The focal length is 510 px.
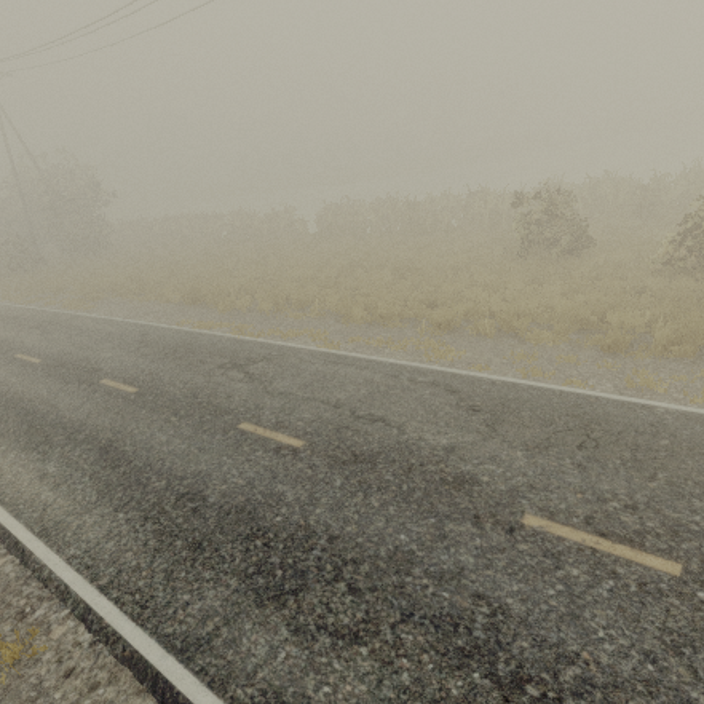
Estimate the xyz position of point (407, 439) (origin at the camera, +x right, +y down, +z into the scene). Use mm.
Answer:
(834, 1373, 8041)

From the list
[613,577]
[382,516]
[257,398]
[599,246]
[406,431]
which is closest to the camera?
[613,577]

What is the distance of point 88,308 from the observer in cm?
2002

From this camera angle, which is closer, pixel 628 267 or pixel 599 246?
pixel 628 267

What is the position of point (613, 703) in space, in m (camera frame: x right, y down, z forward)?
(2.06, 2.80, 4.23)

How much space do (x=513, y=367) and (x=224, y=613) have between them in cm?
735

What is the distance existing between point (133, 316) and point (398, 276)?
380 inches

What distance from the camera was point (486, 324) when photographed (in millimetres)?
12058

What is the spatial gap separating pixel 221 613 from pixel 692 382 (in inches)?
332

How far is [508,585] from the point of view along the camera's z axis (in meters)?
5.35

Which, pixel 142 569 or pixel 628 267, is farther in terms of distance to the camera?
pixel 628 267

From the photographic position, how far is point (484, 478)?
22.9 ft

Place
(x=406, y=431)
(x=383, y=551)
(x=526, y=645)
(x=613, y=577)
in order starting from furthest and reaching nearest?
(x=406, y=431) → (x=383, y=551) → (x=613, y=577) → (x=526, y=645)

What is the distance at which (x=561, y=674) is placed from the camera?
4.47 m

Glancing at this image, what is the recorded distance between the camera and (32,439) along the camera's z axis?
954 cm

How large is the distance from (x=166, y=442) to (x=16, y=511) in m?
2.53

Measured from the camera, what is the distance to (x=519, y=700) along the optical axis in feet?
14.1

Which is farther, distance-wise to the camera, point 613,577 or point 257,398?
point 257,398

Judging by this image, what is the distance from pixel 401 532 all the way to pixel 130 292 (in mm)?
18748

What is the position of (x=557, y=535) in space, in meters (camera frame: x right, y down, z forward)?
(2.26, 2.05, 5.91)

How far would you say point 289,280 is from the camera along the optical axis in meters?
19.1

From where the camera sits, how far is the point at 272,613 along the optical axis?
209 inches
